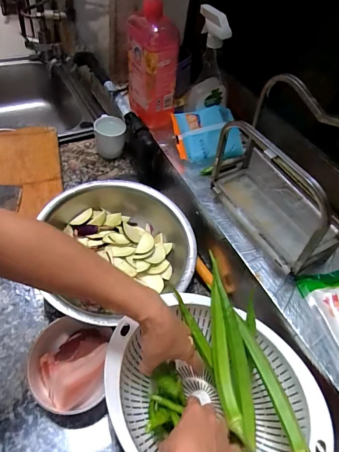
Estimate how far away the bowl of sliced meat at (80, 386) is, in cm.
47.1
